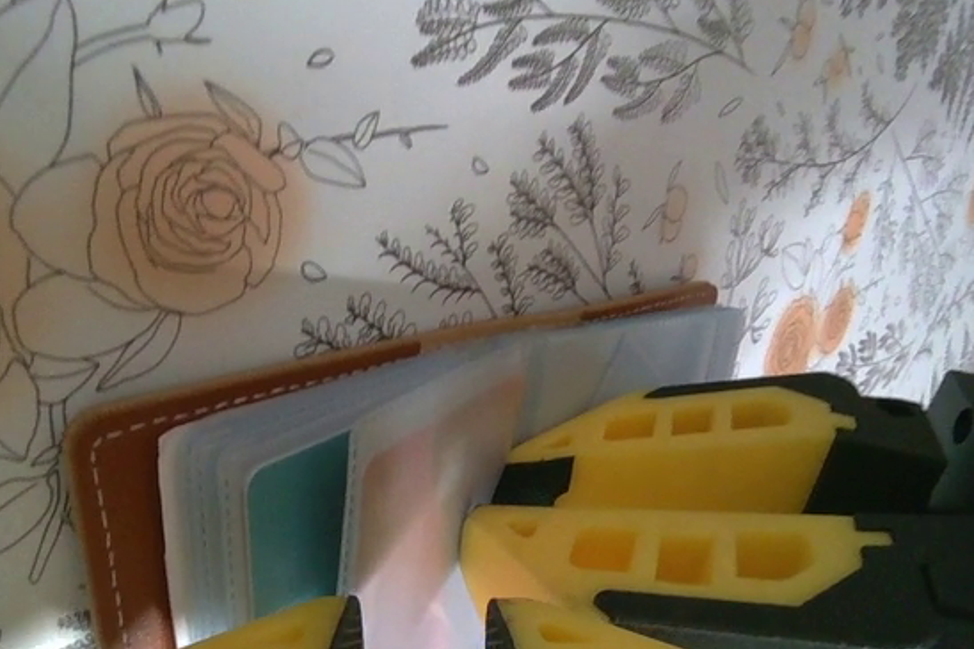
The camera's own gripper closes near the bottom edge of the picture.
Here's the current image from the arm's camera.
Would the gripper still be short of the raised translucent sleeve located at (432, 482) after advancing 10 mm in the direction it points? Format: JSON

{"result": true}

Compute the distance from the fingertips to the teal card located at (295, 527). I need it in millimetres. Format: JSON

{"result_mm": 24}

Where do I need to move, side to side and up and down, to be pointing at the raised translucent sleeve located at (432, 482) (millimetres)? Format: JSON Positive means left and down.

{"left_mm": -2, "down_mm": -3}

